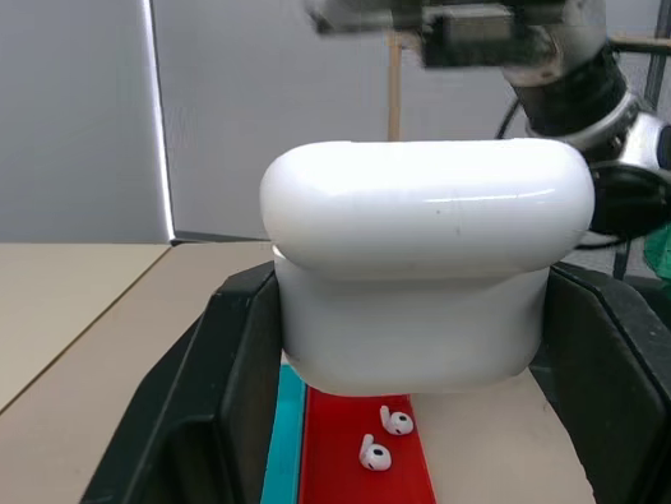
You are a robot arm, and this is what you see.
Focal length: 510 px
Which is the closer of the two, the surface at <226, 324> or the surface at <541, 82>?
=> surface at <226, 324>
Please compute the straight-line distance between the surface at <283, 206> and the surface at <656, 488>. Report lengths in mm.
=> 63
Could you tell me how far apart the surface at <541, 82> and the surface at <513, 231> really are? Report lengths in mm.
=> 245
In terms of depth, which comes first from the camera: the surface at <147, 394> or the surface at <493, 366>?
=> surface at <147, 394>
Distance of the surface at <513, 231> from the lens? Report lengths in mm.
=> 73
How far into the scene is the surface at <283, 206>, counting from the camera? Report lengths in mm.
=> 76
